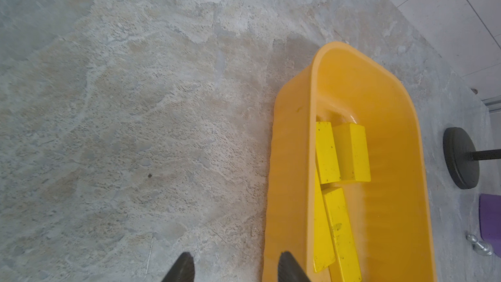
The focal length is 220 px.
Query: Which half, bottom or top, does the orange-yellow tub at (344, 89) occupy after the frame is given a three-quarter turn anticlockwise?
a) top
b) bottom
Result: b
Query: If you had to point to where the orange-yellow tub at (344, 89) is, would you point right or left of centre?
a) right
b) left
Result: a
